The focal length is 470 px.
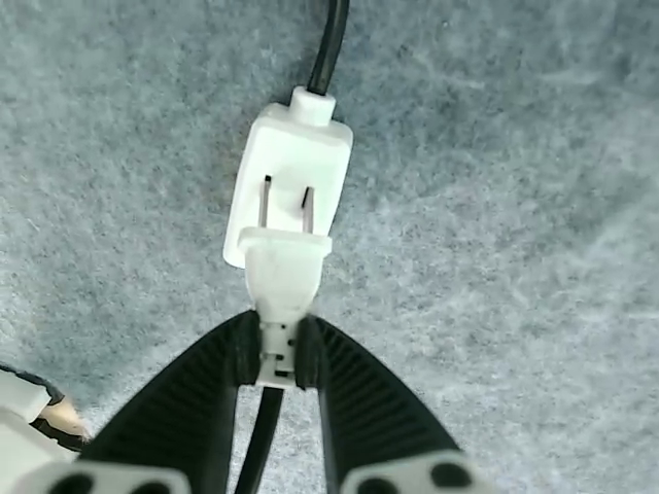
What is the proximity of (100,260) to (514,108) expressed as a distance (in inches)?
6.40

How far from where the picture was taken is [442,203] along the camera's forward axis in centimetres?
16.6

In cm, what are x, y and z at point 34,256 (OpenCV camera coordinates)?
(-11.7, 0.6, 19.0)

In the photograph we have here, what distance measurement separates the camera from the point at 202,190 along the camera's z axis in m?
0.168

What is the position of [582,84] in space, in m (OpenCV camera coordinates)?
(0.080, -0.049, 0.144)

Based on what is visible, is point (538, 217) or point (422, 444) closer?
point (422, 444)

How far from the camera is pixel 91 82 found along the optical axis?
0.152m

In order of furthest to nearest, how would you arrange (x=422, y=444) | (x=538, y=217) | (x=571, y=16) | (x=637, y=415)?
(x=637, y=415) → (x=538, y=217) → (x=571, y=16) → (x=422, y=444)

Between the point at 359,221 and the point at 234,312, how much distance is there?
2.65 inches

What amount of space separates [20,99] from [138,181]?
0.147 feet

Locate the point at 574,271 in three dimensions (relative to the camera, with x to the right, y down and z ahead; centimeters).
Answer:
(9.6, 1.1, 18.0)

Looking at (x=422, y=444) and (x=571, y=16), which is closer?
(x=422, y=444)

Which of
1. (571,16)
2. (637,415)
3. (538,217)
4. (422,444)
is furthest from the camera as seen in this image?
(637,415)

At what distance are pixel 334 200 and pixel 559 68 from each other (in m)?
0.079

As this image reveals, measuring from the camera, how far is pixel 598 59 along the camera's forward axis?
5.53 inches

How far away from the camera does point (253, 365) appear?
0.119 metres

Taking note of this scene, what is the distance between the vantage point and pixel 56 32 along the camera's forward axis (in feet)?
0.474

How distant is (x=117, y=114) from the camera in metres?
0.157

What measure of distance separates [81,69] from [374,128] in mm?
95

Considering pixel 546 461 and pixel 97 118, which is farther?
pixel 546 461

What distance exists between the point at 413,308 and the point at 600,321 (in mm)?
77

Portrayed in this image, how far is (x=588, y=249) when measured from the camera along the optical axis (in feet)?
0.573

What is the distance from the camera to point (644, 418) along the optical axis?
0.717 feet
